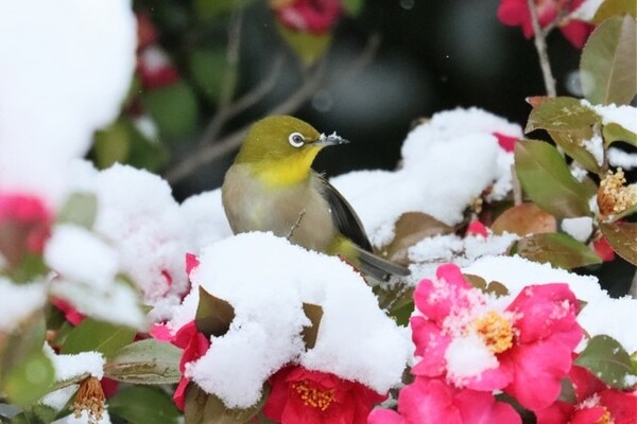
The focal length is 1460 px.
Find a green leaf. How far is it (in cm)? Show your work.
Location: (556, 250)
Edge pixels: (516, 244), (601, 260)
Apparent span = sqrt((601 - 516)^2 + (260 - 244)^2) = 86 px
Physical span: about 3.3 cm
Depth = focal length * physical span / apparent span = 1460 * 3.3 / 86 = 56.0 cm
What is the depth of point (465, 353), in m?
0.45
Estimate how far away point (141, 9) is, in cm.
82.6
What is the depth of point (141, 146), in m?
0.80
